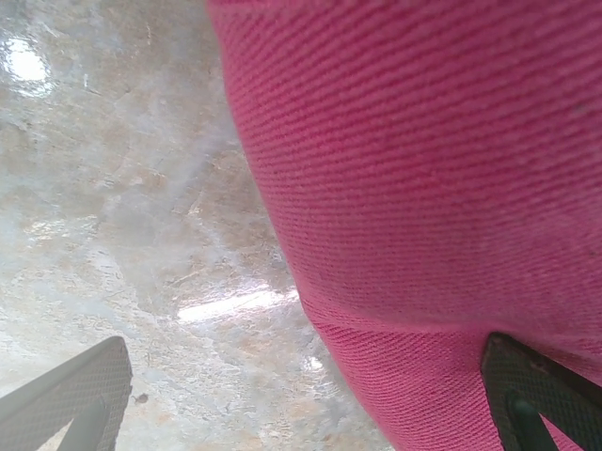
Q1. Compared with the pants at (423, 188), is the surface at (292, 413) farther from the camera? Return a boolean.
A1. True

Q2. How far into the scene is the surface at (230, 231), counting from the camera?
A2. ~0.124 metres.

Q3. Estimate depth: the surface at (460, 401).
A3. ~0.102 metres.

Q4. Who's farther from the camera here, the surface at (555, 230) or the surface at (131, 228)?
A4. The surface at (131, 228).

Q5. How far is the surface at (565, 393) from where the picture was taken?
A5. ~0.065 metres.

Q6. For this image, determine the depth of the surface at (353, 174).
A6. ~0.064 metres.

